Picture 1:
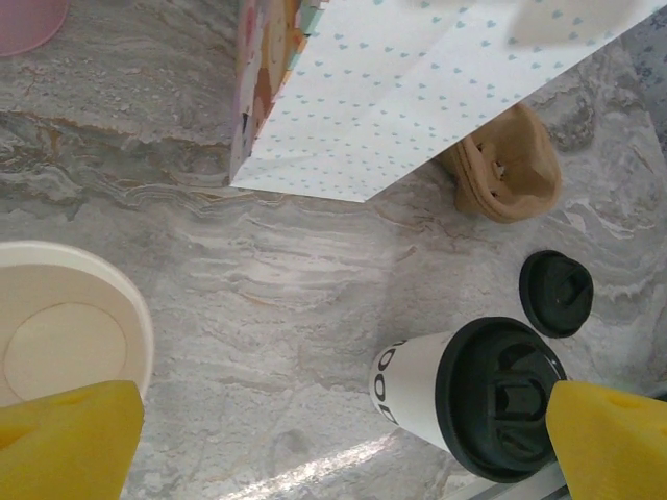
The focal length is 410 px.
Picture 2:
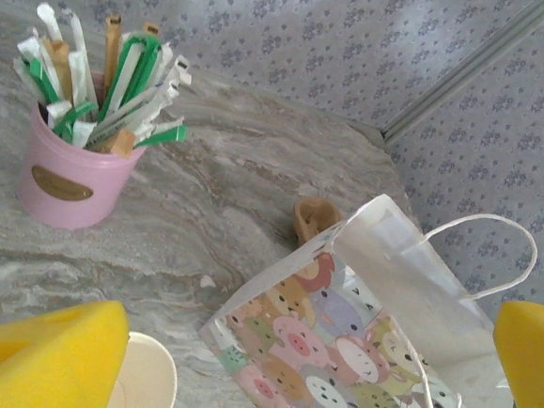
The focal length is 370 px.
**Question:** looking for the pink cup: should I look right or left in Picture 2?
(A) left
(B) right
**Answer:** A

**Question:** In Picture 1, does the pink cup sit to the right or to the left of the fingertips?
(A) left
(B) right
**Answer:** A

